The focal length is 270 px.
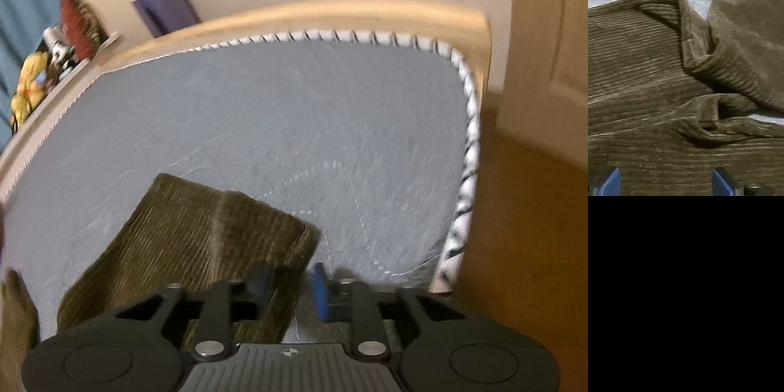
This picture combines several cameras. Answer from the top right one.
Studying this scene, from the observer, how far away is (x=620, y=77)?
294mm

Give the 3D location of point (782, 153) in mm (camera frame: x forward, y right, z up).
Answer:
(280, 108, -61)

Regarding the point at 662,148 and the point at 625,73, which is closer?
the point at 662,148

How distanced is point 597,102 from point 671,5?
0.650 feet

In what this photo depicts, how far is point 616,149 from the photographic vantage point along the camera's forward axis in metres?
0.228

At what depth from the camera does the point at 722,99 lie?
0.281 m

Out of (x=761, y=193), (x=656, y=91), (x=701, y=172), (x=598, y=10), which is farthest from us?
(x=598, y=10)

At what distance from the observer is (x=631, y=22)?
0.368m

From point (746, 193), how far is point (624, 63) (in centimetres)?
24.3

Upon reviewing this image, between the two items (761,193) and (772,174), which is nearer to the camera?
(761,193)

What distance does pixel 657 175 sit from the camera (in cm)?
22.7

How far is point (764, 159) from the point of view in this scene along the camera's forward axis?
0.270m

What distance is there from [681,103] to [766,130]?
0.102 meters

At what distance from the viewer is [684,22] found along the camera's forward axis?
343 millimetres

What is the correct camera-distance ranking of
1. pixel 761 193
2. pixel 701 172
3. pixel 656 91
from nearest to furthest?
pixel 761 193, pixel 701 172, pixel 656 91

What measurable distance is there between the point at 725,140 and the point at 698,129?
31 mm

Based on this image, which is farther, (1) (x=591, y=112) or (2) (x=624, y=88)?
(2) (x=624, y=88)

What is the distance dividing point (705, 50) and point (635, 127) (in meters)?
0.137

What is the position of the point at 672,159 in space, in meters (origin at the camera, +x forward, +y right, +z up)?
(0.241, -0.012, -0.056)

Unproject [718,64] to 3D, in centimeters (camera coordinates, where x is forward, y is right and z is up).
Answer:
(28.6, 3.6, 3.7)

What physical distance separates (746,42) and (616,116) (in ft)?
0.739

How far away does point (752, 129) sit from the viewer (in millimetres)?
284

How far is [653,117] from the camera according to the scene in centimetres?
26.1
